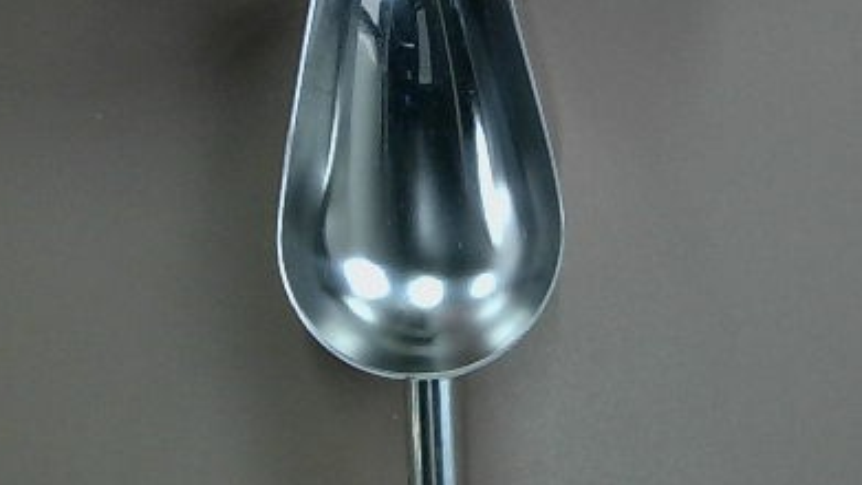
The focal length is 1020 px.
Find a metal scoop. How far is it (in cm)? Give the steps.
Location: (417, 203)
Opposite edges: (291, 299), (537, 316)
Size in the image = √((537 - 291)² + (316 - 299)²) = 247 px
True size ≈ 8.3 cm
Depth = focal length · true size / size in the image = 1020 · 8.3 / 247 = 34.3 cm
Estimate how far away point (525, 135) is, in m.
0.351
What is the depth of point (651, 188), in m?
0.379
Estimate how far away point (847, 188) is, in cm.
37.5
